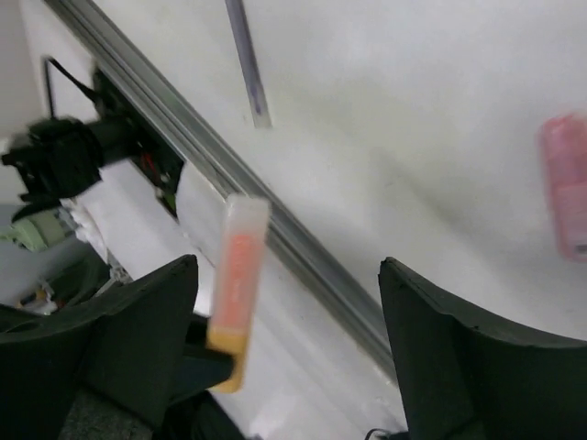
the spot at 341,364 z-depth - 42.6 cm
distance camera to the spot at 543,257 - 23.0 cm
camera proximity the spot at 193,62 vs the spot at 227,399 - the spot at 193,62
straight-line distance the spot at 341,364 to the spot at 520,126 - 32.6 cm
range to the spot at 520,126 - 20.7 cm
